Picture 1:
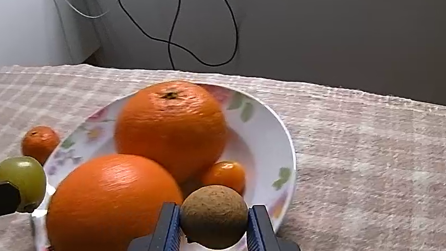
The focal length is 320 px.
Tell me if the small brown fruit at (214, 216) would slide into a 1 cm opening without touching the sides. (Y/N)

N

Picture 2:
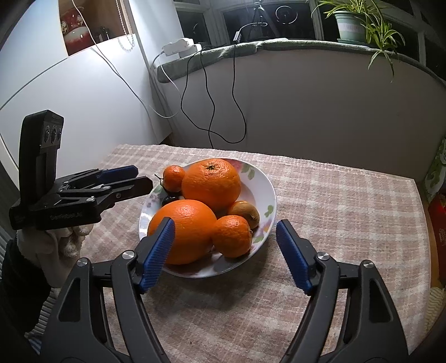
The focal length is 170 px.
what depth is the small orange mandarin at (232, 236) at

Roughly 13.7 cm

